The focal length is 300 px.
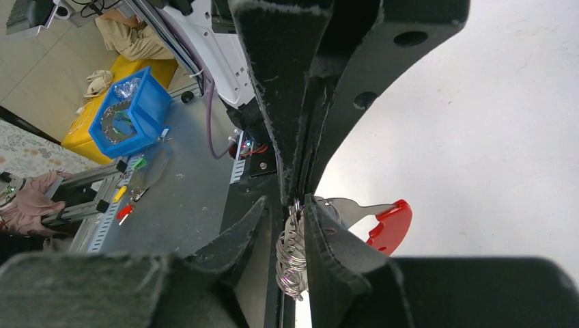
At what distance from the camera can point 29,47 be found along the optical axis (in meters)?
2.24

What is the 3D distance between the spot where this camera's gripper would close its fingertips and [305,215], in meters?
0.03

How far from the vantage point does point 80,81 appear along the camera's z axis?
2.55 m

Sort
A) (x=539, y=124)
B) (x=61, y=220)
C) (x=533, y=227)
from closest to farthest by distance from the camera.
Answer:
(x=533, y=227) < (x=539, y=124) < (x=61, y=220)

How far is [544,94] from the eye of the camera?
425 millimetres

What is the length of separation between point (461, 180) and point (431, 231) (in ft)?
0.29

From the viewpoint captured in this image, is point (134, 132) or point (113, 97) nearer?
point (134, 132)

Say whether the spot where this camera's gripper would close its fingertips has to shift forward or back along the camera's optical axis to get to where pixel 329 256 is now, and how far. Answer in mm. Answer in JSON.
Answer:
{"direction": "back", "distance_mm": 75}

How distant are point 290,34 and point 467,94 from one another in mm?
510

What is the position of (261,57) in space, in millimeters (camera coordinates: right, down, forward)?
(-8, -30, 80)

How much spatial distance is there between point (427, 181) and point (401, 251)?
11.1cm

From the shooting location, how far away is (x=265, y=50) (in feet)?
0.25

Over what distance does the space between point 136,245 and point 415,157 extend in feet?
1.88

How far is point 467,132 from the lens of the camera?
0.44 metres

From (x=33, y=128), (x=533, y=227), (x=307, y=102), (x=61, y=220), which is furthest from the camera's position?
(x=33, y=128)

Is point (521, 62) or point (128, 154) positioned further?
point (128, 154)

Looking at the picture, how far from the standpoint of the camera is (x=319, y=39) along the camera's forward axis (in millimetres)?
73

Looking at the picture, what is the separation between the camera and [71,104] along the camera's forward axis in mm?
2464

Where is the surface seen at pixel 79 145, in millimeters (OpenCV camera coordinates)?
(-1626, -165, 2258)

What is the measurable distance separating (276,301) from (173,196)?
35.9cm

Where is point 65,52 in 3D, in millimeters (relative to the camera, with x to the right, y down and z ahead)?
(-1896, -963, 2463)

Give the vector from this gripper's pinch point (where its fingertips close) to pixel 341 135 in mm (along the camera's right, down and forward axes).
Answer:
(22, -30, -30)

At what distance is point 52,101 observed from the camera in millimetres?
2346

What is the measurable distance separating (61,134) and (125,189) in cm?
218.0

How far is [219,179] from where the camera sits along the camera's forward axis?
0.62 m

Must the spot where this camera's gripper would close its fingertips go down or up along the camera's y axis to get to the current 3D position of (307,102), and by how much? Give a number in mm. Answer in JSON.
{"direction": "up", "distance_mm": 41}

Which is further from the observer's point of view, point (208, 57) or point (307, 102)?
point (208, 57)
